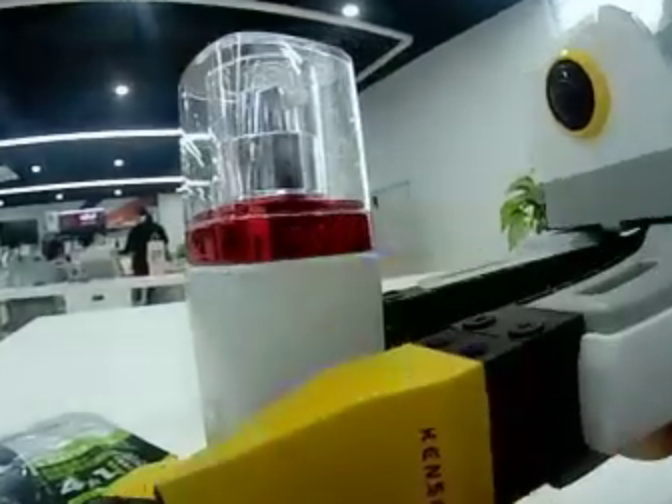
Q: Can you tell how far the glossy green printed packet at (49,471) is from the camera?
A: 0.17 metres.
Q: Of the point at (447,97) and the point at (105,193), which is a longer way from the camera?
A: The point at (105,193).
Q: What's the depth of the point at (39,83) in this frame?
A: 2.89 metres.
